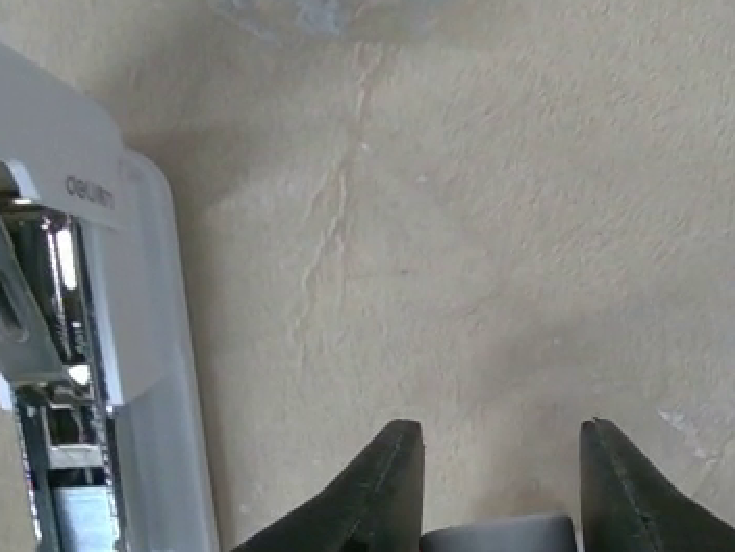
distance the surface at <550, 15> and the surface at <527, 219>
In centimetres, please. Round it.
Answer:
4 centimetres
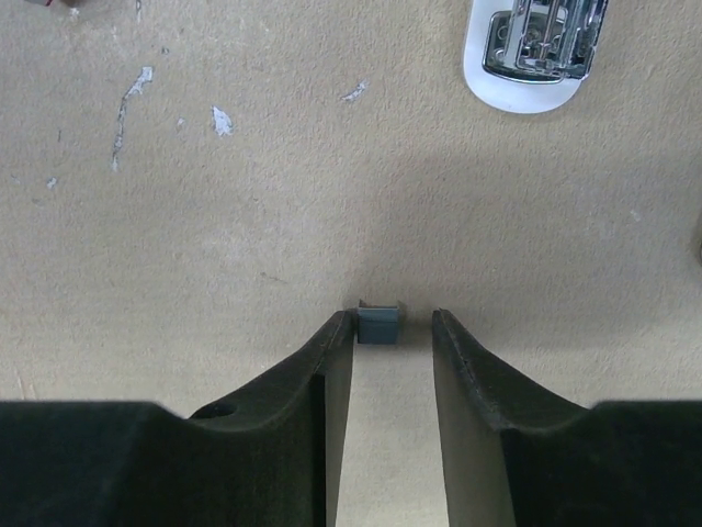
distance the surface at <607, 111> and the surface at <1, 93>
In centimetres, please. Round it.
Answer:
16 centimetres
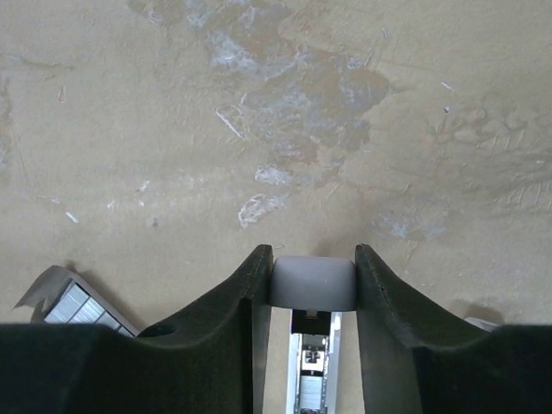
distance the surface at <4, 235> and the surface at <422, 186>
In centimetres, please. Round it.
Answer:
26 centimetres
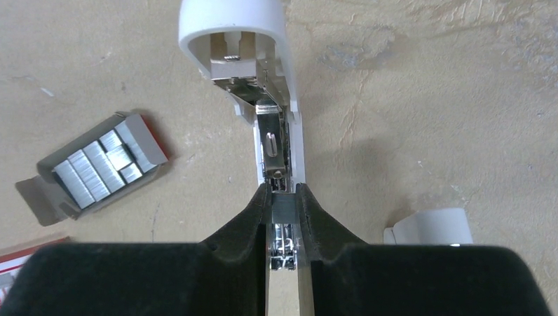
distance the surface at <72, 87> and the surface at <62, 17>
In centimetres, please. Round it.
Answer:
4 centimetres
